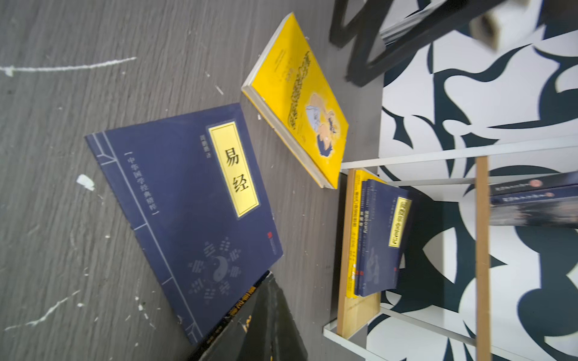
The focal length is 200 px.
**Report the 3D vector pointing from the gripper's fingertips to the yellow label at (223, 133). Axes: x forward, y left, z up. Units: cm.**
(11.0, 5.2, 9.7)

